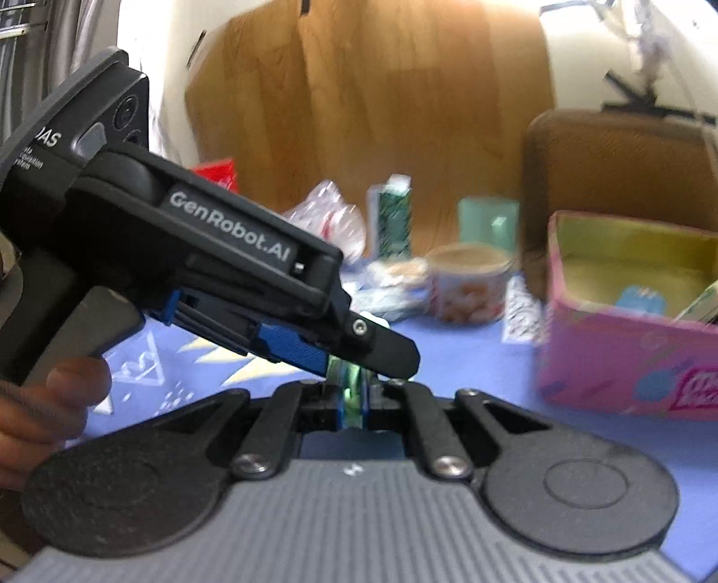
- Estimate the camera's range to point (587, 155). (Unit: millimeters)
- 353 millimetres
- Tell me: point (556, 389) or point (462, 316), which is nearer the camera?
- point (556, 389)
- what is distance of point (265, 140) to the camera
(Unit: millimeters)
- 631 millimetres
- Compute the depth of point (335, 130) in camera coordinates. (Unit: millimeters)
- 558 millimetres
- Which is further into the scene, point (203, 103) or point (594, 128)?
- point (203, 103)
